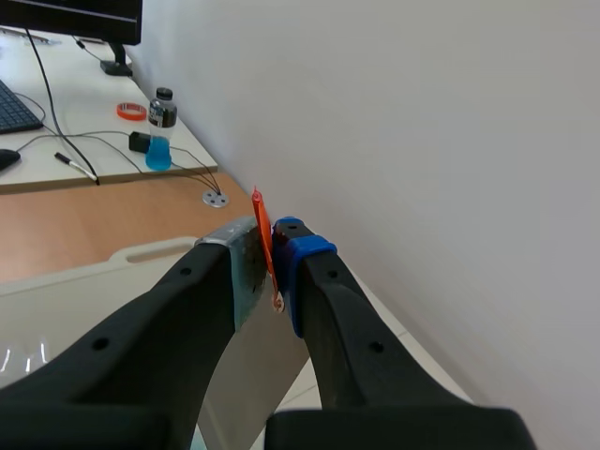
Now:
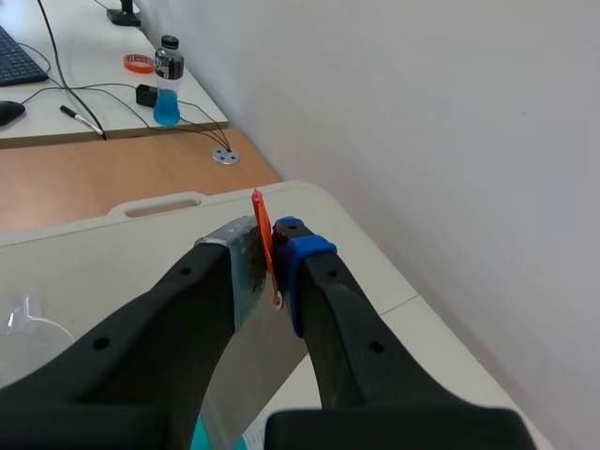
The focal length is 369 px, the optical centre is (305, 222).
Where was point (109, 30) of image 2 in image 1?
[102, 80]
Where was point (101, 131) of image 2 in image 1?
[95, 177]
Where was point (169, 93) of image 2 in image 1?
[161, 140]
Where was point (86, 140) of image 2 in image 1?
[80, 185]
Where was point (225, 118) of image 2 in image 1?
[215, 163]
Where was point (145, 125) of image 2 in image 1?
[138, 170]
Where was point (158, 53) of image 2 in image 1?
[153, 104]
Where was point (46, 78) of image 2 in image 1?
[41, 126]
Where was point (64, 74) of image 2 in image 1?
[59, 122]
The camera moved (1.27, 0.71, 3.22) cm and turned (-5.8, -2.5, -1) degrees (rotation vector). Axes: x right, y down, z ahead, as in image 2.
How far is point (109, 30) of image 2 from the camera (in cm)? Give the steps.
Same point in image 1: (102, 80)
Lens distortion: small
Without the rotation = (102, 80) rotated by (5.8, 2.5, 1) degrees = (117, 36)
Parallax in x = 117 - 109 = 8 px, too small to triangulate
Estimated depth: about 123.3 cm
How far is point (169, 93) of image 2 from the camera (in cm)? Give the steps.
Same point in image 1: (161, 140)
Lens distortion: small
Without the rotation = (161, 140) rotated by (5.8, 2.5, 1) degrees = (177, 99)
Parallax in x = 177 - 169 = 8 px, too small to triangulate
Estimated depth: about 93.0 cm
